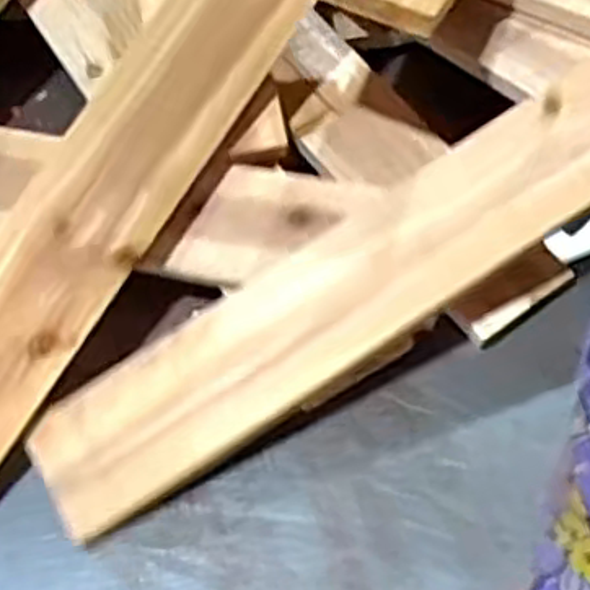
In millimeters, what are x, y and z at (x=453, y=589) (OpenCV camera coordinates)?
(88, 162, 540)

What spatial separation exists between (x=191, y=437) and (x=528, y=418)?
202 millimetres

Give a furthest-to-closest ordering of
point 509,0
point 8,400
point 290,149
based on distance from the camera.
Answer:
point 509,0
point 290,149
point 8,400

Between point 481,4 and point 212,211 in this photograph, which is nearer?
point 212,211

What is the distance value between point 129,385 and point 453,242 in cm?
21.2

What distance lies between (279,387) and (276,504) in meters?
0.07

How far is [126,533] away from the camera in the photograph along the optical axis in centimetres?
56.9

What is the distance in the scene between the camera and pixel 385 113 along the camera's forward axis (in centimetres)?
69.0

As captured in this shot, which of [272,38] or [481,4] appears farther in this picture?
[481,4]

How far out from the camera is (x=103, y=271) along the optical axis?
59.2cm

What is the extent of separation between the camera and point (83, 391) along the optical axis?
58.8 centimetres

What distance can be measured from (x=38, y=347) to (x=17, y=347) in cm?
1.2

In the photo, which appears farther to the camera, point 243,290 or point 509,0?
point 509,0

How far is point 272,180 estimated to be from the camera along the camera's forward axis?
0.64m

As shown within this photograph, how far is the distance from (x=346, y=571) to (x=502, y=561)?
8.7 cm

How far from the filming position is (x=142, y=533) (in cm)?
57.0

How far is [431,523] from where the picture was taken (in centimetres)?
56.3

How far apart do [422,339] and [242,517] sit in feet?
0.53

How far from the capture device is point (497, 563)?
21.46 inches

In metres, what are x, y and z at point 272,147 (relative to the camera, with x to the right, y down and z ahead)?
(-0.015, -0.097, 0.648)

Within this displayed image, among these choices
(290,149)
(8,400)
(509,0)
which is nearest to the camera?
(8,400)

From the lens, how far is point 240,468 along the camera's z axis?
590 mm

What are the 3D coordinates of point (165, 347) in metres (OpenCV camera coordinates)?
(-0.079, 0.032, 0.597)
